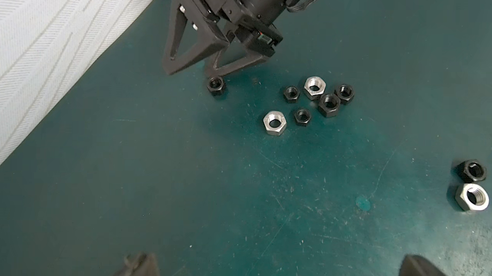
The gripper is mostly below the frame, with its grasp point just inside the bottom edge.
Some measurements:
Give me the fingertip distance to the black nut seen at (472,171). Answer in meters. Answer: About 0.260 meters straight-line.
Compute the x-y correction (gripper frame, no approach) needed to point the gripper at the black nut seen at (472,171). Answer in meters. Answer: Move the gripper 0.197 meters to the right and 0.073 meters down.
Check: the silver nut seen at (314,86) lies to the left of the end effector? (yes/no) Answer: No.
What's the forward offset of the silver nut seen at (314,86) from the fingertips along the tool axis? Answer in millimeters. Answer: That'd be 237 millimeters.
